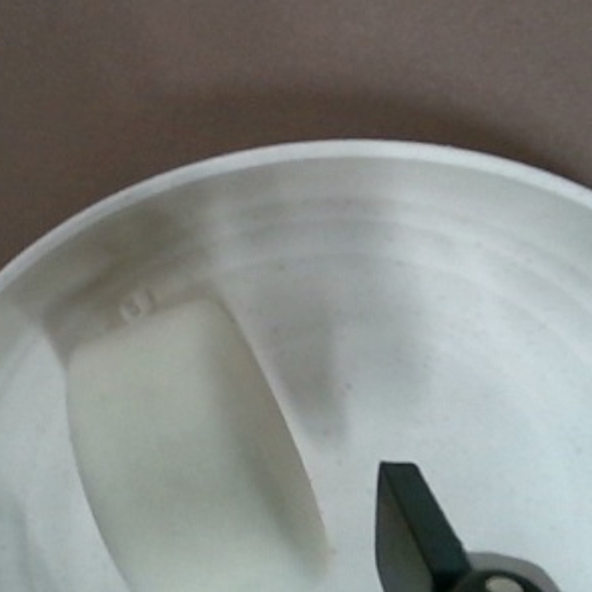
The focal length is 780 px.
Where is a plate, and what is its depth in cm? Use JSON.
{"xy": [538, 328], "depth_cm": 16.4}
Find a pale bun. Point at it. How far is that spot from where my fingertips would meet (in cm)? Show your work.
Where the fingertips would meet: at (154, 509), depth ≈ 16.4 cm
Pale bun: at (191, 458), depth ≈ 15.0 cm
Forward = object depth - fingertip depth = 15.0 - 16.4 = -1.4 cm
Right of the fingertips ≈ 0.8 cm
Down from the fingertips ≈ -1.5 cm
Total distance = √(forward² + right² + down²) = √((-1.4)² + 0.8² + (-1.5)²) = 2.2 cm
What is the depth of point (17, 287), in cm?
15.9
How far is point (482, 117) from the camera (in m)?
0.160
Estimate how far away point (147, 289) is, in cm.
16.9
